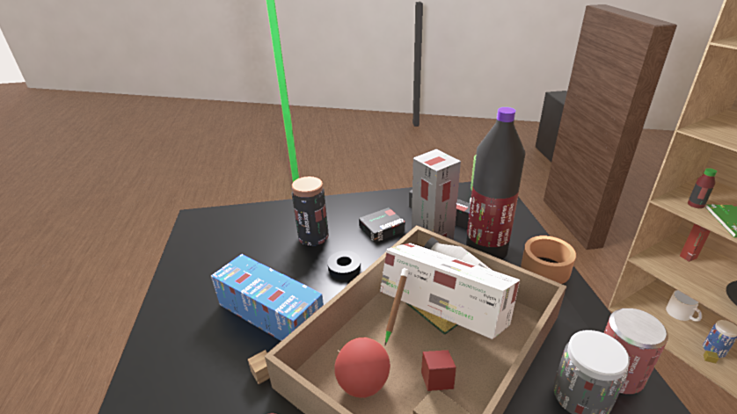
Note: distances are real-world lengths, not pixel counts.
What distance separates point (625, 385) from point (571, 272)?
0.257 metres

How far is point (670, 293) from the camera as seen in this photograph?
179.6 cm

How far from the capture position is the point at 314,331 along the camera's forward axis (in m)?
0.708

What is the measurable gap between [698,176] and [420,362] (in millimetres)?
1452

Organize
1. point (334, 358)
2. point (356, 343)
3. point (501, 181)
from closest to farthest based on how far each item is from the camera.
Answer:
1. point (356, 343)
2. point (334, 358)
3. point (501, 181)

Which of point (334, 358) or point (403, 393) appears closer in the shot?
point (403, 393)

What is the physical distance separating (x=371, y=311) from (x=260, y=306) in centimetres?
19.7

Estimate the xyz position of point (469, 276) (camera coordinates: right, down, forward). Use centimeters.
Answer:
(15.4, 10.6, 67.2)

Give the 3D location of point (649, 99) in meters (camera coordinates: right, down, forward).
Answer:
(1.063, -0.405, 1.664)

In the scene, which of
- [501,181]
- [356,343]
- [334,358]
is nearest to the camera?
[356,343]

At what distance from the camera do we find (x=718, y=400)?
140.1 centimetres

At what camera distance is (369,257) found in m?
0.937

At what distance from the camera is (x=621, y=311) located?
64.1 cm

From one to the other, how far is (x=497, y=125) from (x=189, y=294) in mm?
661

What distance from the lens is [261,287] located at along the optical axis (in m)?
0.763

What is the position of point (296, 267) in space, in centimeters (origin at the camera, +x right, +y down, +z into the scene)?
(-14.8, 12.6, 91.7)

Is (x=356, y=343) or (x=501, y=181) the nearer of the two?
(x=356, y=343)

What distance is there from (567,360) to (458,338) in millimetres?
186

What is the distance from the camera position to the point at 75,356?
1645mm

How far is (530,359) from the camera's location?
679 mm

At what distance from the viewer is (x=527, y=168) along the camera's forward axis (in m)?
2.731

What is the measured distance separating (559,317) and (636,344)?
0.608ft
